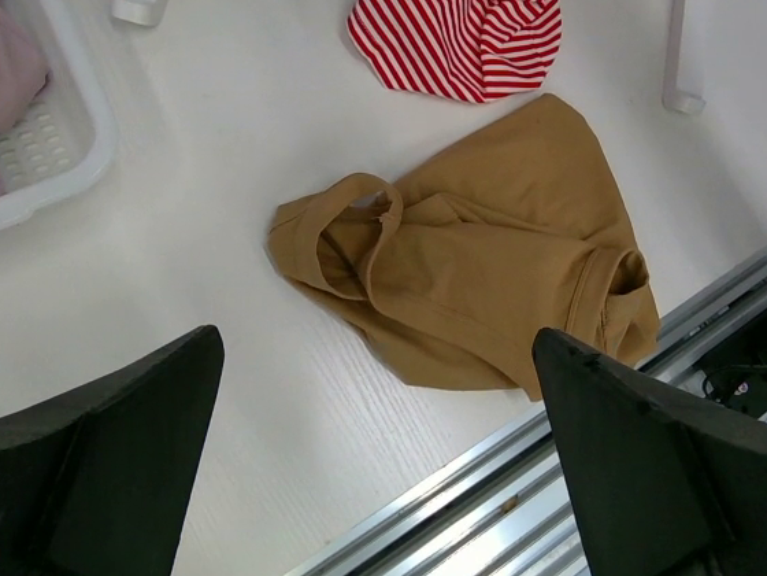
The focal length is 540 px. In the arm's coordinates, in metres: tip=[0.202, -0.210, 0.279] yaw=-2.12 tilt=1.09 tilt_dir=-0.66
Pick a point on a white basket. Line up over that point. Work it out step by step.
White basket: pixel (60, 148)
Where the gripper would land: (309, 370)
Error right in the image ~ -0.191 m
Error up in the image ~ 0.159 m
Image right, in the arm's axes = (cos(yaw), sin(yaw)) = (cos(-2.12), sin(-2.12)) = (-0.522, -0.853)
Image up, in the arm's axes = (-sin(yaw), cos(yaw)) = (0.853, -0.522)
Move = error right * image right + error up * image up = -0.191 * (-0.522, -0.853) + 0.159 * (0.853, -0.522) = (0.235, 0.080) m
Target = tip + move = (0.202, -0.210) + (0.235, 0.080) = (0.437, -0.130) m
Distance to move = sqrt(0.235**2 + 0.080**2) = 0.248 m
Lined up to begin with (within 0.02 m)? 0.248 >= 0.02, so no
